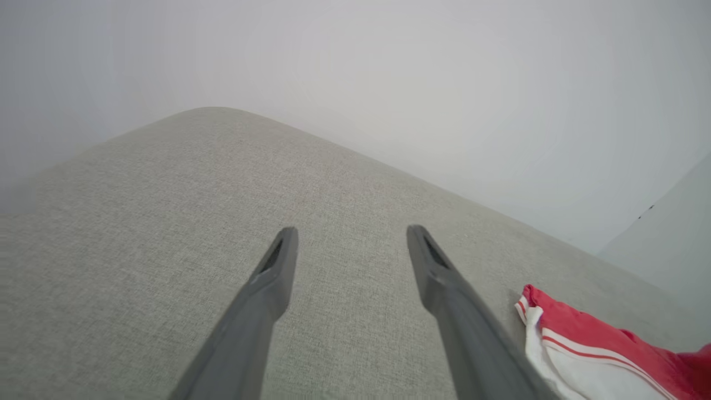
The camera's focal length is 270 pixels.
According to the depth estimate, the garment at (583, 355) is 9 inches from the camera.
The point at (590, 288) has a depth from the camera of 14 inches.
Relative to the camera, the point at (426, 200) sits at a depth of 16 inches.
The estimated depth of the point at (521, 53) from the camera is 21 inches.
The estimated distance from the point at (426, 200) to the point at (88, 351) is 15 inches.
